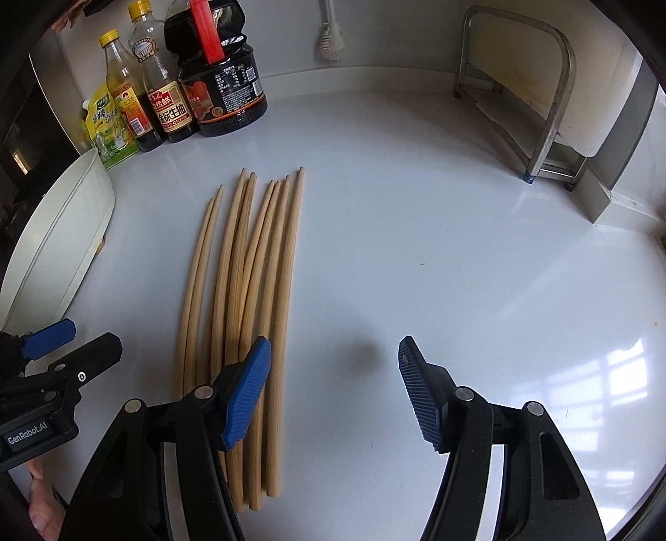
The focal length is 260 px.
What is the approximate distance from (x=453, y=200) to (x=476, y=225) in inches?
1.14

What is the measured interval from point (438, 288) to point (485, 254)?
50mm

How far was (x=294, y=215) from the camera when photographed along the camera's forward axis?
0.18m

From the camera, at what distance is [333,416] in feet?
0.40

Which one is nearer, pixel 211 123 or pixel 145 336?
pixel 145 336

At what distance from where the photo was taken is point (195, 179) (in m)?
0.23

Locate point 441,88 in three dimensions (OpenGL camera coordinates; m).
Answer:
(0.164, 0.303, -0.285)

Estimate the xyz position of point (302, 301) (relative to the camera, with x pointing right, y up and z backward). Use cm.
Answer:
(-1.9, -1.1, -15.3)

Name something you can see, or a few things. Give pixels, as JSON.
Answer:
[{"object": "metal rack", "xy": [525, 96]}]

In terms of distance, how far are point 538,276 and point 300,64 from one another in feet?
1.30

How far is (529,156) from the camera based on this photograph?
177 millimetres

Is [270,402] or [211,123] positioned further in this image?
[211,123]

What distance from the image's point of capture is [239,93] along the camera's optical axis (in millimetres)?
231

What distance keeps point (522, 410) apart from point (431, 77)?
41.9 centimetres

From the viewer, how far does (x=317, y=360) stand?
136 mm

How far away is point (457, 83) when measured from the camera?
0.27 metres

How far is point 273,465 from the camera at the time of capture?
0.11 m

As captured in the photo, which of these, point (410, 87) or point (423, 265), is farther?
point (410, 87)
